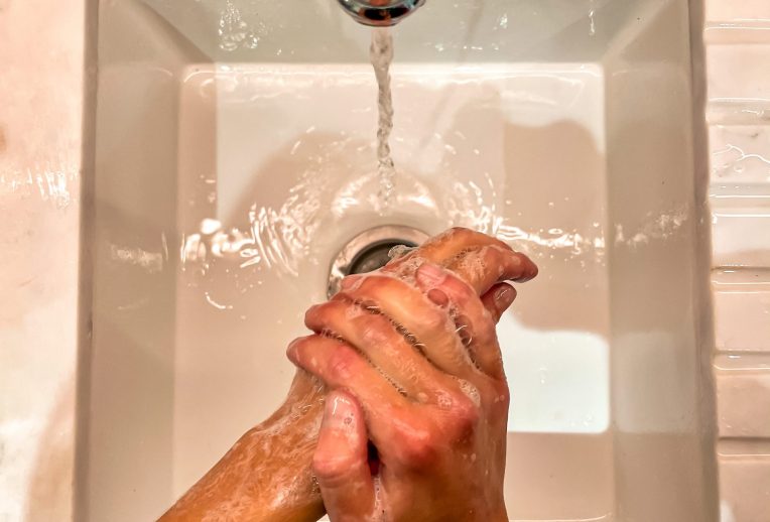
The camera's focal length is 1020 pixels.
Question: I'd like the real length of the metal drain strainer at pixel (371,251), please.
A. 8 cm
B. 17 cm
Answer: A.

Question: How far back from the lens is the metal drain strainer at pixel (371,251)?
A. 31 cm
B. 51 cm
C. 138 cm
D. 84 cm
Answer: D.

